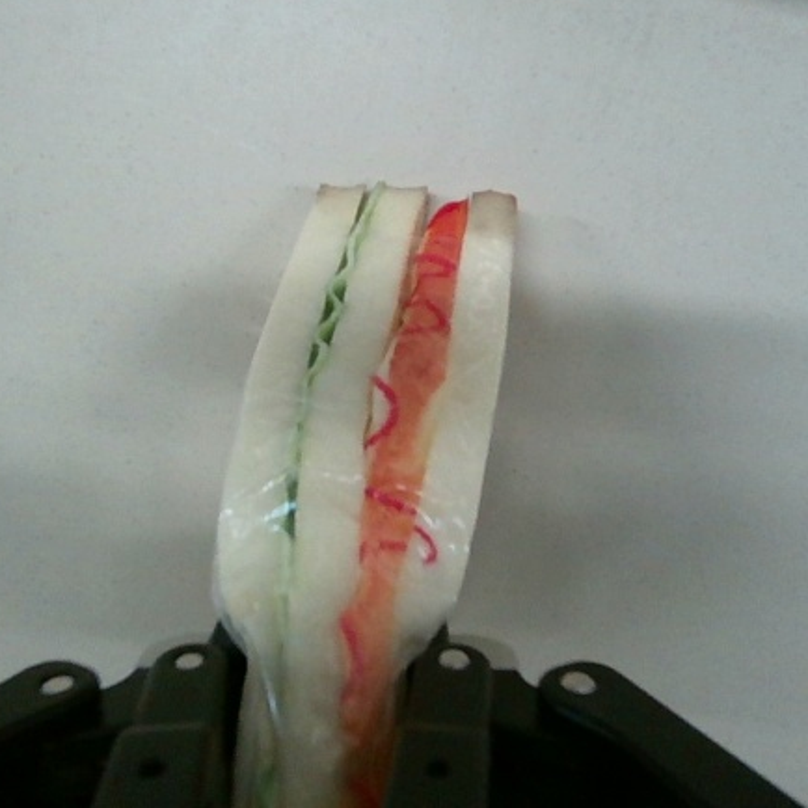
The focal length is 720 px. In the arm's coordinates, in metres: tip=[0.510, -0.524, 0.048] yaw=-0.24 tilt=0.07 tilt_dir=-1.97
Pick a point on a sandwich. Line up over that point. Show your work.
Sandwich: at (367, 471)
Spot straight below the gripper: (344, 602)
Error right in the picture ≈ 0.007 m
Error up in the picture ≈ 0.043 m
Picture right, in the arm's axes = (cos(yaw), sin(yaw)) = (cos(-0.24), sin(-0.24)) = (0.971, -0.238)
Picture up, in the arm's axes = (-sin(yaw), cos(yaw)) = (0.238, 0.971)
Move = error right × picture right + error up × picture up = 0.007 × (0.971, -0.238) + 0.043 × (0.238, 0.971) = (0.017, 0.040) m
Target = tip + move = (0.510, -0.524) + (0.017, 0.040) = (0.527, -0.484) m
Distance to move = √(0.017² + 0.040²) = 0.043 m
Lined up already (within 0.02 m)? 0.043 ≥ 0.02, so no
